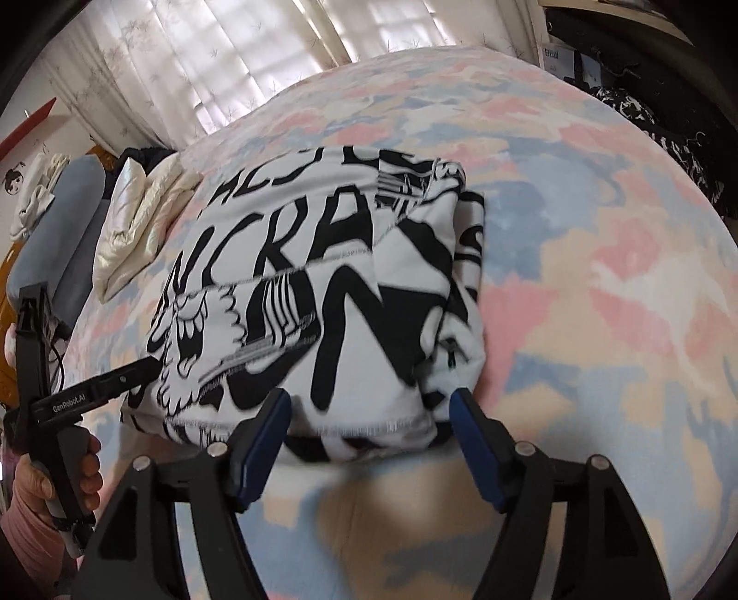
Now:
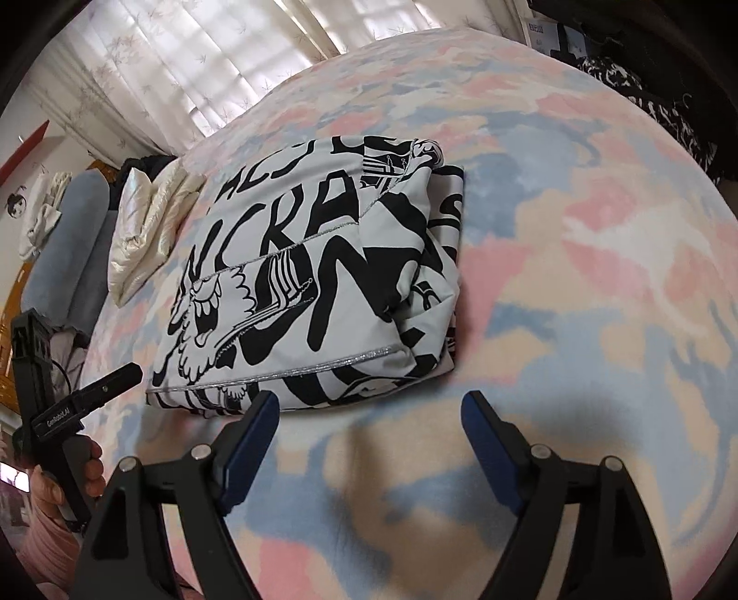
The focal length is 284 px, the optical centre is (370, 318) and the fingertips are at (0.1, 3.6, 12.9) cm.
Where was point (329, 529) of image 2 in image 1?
[323, 587]
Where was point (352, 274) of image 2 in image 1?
[364, 315]
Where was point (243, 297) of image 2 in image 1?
[232, 323]
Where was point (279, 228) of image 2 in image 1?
[277, 246]
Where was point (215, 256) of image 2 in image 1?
[203, 269]
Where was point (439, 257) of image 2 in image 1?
[464, 302]
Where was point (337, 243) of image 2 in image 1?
[347, 274]
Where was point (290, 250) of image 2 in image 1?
[289, 275]
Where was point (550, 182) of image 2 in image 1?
[576, 220]
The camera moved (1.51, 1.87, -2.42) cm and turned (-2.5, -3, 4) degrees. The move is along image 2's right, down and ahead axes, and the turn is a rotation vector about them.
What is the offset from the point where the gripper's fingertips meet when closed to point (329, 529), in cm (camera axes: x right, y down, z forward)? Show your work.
In image 1: (323, 587)
Lens distortion: too large to triangulate
Depth ≈ 13.6 cm
Right of the camera ≈ -2.5 cm
Down from the camera ≈ 12.8 cm
From the fingertips = (right, down, depth) − fingertips = (-2.5, 12.8, 13.6) − (0.1, 3.6, 12.9) = (-2.6, 9.2, 0.7) cm
Between the fingers? no
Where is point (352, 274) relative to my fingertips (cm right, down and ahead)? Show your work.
In image 1: (364, 315)
Lens distortion: small
With the camera's turn undone = (364, 315) rotated by (2.5, 3, -4) degrees = (378, 303)
Disparity in y = 303 − 274 = 29 px
Pixels from centre = 303 − 318 = -15 px
Depth = (focal length × move down − pixels from centre × move ahead) ÷ disparity = (284 × 1.87 − (-15) × (-2.42)) ÷ 29 = (531.08 − 36.3) ÷ 29 = 494.78 ÷ 29 = 17.1 cm
Right of the camera = (x − centre x) × depth ÷ focal length = (352 − 370) × 17.1 ÷ 284 = -1.1 cm
Down from the camera = (y − centre y) × depth ÷ focal length = (274 − 318) × 17.1 ÷ 284 = -2.6 cm
From the fingertips = (right, down, depth) − fingertips = (-1.1, -2.6, 17.1) − (0.1, 3.6, 12.9) = (-1.2, -6.2, 4.2) cm
Between the fingers? no
